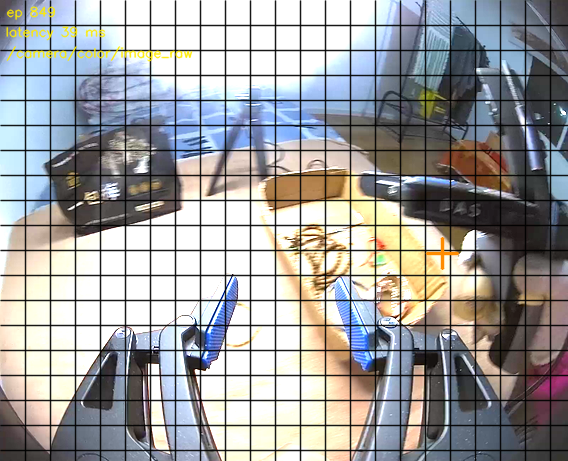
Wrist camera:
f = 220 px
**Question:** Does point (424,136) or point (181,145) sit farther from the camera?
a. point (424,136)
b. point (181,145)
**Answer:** a. point (424,136)

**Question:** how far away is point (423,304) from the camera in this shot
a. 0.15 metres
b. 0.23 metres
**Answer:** b. 0.23 metres

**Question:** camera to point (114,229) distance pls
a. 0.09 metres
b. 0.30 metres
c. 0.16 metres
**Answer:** b. 0.30 metres

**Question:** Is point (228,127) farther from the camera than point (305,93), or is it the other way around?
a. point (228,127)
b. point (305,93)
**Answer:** b. point (305,93)

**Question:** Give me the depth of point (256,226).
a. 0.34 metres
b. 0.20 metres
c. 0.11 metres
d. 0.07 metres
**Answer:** a. 0.34 metres

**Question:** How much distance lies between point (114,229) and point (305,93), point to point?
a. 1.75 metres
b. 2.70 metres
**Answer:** a. 1.75 metres

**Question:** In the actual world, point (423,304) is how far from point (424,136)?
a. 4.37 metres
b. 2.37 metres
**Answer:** b. 2.37 metres

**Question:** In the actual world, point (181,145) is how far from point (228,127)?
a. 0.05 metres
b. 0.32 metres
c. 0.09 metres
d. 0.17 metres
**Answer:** d. 0.17 metres

